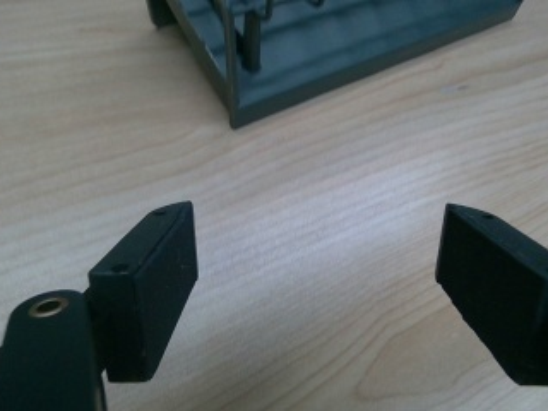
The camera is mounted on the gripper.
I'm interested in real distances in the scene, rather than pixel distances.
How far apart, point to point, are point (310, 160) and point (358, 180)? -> 2.4 centimetres
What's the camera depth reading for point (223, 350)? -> 12.9 centimetres
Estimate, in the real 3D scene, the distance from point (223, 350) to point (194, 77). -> 13.9 centimetres
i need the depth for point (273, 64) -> 18.8 centimetres
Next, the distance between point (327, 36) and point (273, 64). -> 4.1 centimetres
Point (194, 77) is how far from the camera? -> 19.8 centimetres
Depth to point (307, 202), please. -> 16.4 centimetres
